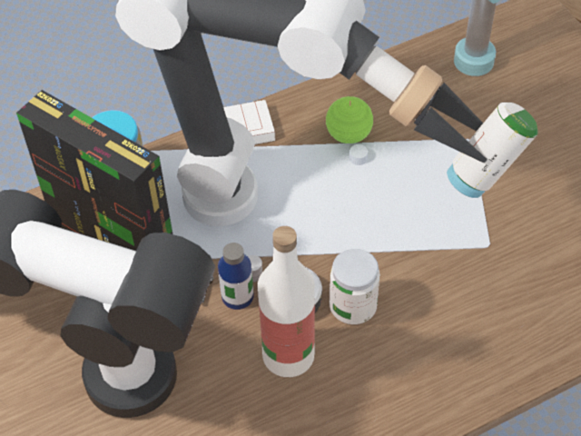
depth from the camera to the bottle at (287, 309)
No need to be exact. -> 1.4 meters
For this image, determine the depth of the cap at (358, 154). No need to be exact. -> 1.8 meters
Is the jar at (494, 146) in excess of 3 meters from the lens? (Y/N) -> N
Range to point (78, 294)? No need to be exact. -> 1.4 meters
